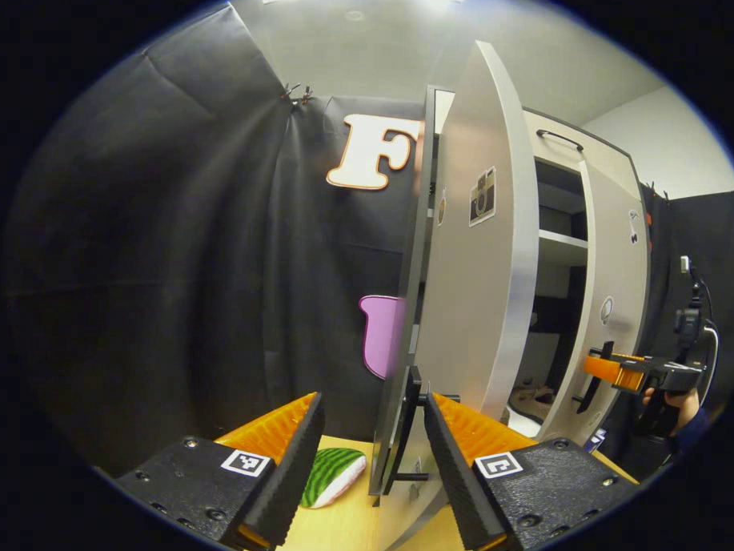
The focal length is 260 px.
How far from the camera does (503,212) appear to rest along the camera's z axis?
0.116 meters

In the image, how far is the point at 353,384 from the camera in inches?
27.90

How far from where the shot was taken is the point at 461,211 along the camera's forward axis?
20.0cm

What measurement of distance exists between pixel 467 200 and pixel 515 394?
0.616 meters

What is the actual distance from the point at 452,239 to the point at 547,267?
1.835 feet

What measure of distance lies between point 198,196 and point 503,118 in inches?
20.28

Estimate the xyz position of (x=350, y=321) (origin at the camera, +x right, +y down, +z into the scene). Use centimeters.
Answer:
(-4.6, 14.9, 71.5)

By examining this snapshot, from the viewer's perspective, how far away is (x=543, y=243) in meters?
0.390

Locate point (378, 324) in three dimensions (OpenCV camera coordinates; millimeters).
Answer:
(30, 155, 695)

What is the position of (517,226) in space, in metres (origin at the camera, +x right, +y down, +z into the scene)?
(0.070, -0.027, 0.103)

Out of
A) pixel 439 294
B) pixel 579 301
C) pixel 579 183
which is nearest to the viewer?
pixel 439 294

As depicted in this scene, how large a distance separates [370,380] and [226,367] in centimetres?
41.4

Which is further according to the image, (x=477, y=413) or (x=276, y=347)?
(x=276, y=347)

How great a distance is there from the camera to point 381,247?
0.701 metres

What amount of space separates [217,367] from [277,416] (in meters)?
0.522

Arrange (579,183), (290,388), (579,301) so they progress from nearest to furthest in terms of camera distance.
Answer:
(579,183), (579,301), (290,388)

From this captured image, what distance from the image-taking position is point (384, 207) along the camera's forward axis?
0.691 metres

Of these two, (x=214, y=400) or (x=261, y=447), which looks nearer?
(x=261, y=447)

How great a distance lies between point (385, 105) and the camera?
71.2 cm

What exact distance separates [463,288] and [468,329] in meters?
0.037

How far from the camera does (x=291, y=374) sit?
0.727m

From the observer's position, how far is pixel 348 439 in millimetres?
705

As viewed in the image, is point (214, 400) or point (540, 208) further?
point (540, 208)
